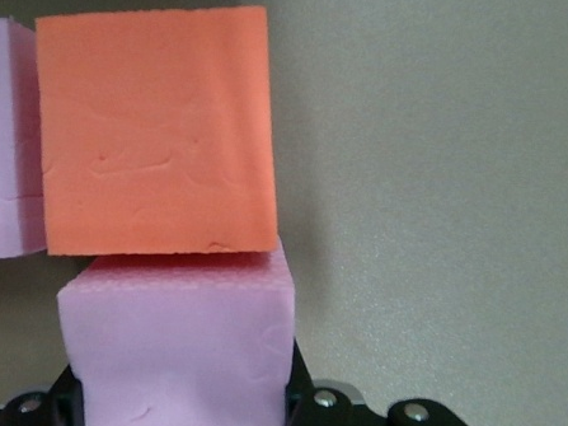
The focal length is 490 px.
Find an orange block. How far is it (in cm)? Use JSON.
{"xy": [158, 125], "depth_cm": 12.1}
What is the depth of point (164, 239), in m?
0.122
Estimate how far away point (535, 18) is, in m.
0.168
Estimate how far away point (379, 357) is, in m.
0.177
